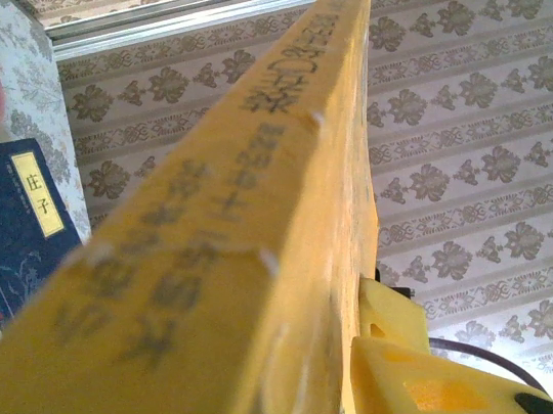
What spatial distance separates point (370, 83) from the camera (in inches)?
28.10

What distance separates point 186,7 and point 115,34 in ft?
0.435

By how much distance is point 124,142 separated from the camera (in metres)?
0.697

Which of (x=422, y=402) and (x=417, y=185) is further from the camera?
(x=417, y=185)

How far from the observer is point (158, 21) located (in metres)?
0.688

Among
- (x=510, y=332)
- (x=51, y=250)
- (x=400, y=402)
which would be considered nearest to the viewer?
(x=400, y=402)

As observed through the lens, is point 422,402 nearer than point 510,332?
Yes

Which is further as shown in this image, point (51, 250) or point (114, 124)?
point (114, 124)

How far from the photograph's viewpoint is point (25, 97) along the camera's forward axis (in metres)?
0.519

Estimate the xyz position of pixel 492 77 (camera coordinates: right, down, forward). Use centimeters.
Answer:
(39.4, -23.8, 71.9)

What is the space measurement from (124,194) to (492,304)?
66.1 centimetres

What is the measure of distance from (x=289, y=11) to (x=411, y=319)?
2.298 feet

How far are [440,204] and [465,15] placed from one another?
14.11 inches

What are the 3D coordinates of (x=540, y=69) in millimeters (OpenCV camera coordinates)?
(485, -254, 721)

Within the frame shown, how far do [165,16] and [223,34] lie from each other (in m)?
0.103

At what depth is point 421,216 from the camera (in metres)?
0.691

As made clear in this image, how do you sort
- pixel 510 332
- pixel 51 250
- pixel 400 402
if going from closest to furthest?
pixel 400 402 < pixel 51 250 < pixel 510 332

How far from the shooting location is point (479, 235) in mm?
689

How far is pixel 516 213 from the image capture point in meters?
0.694

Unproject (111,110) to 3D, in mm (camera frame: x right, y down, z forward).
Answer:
(-290, -169, 703)

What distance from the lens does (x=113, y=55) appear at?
713mm

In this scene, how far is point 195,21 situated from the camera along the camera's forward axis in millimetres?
709
